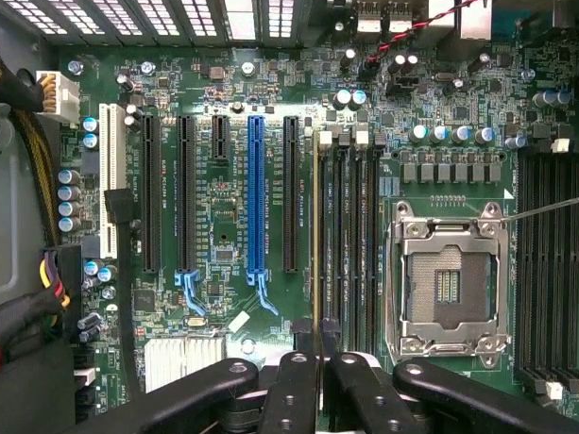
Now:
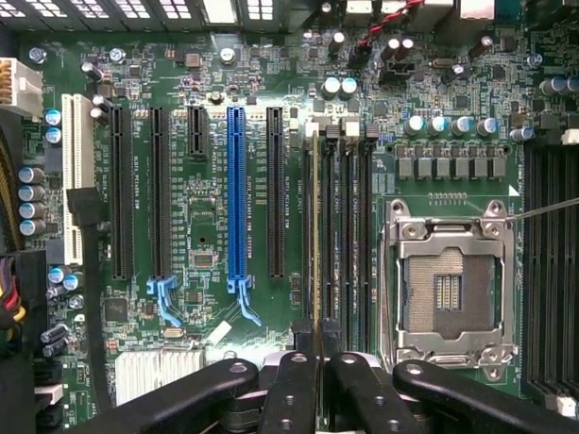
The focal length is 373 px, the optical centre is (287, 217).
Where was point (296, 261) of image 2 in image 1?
[309, 257]
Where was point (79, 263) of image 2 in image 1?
[114, 257]
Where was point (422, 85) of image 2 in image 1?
[425, 97]
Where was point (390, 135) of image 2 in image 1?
[396, 142]
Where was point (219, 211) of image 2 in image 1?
[239, 211]
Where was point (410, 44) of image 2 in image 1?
[415, 60]
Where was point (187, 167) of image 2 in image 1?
[210, 170]
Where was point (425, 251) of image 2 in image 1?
[427, 248]
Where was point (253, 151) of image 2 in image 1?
[271, 156]
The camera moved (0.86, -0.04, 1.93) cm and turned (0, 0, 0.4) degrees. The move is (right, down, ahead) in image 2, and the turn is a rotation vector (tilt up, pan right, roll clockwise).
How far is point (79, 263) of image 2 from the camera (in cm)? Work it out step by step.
In image 1: (114, 257)
Lens distortion: small
Without the rotation = (114, 257) rotated by (0, 0, -0.4) degrees = (114, 258)
Disparity in x = 114 − 79 = 35 px
Pixels from centre = 114 − 287 = -173 px
Depth = (focal length × move right − pixels from centre × move ahead) ÷ disparity = (373 × 0.86 − (-173) × 1.93) ÷ 35 = (320.78 − (-333.89)) ÷ 35 = 654.67 ÷ 35 = 18.7 cm
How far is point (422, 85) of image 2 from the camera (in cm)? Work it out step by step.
In image 1: (425, 97)
Lens distortion: small
Without the rotation = (425, 97) rotated by (0, 0, -0.4) degrees = (424, 96)
Disparity in y = 96 − 85 = 11 px
Pixels from centre = 96 − 217 = -121 px
Depth = (focal length × move down − pixels from centre × move ahead) ÷ disparity = (373 × (-0.04) − (-121) × 1.93) ÷ 11 = (-14.92 − (-233.53)) ÷ 11 = 218.61 ÷ 11 = 19.9 cm
